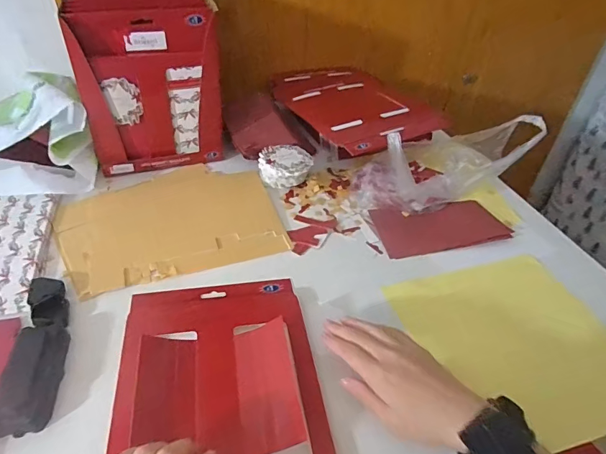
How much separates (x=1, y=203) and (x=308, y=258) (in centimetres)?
46.1

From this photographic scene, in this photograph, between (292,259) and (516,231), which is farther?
(516,231)

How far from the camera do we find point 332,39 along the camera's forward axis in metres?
0.928

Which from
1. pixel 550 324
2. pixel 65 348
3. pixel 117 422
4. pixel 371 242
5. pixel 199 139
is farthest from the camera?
pixel 199 139

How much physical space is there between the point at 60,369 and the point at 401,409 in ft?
1.101

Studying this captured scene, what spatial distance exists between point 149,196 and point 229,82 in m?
0.356

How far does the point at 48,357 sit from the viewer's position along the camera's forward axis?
1.298ft

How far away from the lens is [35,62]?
0.732 meters

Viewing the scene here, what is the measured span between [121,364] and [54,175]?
345 mm

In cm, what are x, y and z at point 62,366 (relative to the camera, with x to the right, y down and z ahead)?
(-25.0, 14.5, 40.7)

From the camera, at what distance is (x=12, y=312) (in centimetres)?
44.4

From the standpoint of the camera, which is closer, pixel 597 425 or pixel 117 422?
pixel 117 422

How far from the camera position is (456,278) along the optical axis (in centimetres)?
51.7

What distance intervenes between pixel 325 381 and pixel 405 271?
0.193m

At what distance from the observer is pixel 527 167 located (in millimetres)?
1430

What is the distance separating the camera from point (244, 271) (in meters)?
0.522

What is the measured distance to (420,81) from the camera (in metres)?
1.032

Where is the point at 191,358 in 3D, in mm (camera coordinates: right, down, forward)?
(-115, 135, 413)

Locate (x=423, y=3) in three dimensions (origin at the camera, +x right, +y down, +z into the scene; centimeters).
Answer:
(26.2, -48.9, 92.0)

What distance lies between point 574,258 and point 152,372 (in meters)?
0.556

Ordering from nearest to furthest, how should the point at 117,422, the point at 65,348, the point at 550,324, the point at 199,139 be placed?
1. the point at 117,422
2. the point at 65,348
3. the point at 550,324
4. the point at 199,139

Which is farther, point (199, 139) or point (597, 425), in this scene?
point (199, 139)

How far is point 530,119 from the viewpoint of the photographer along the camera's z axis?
1.882ft
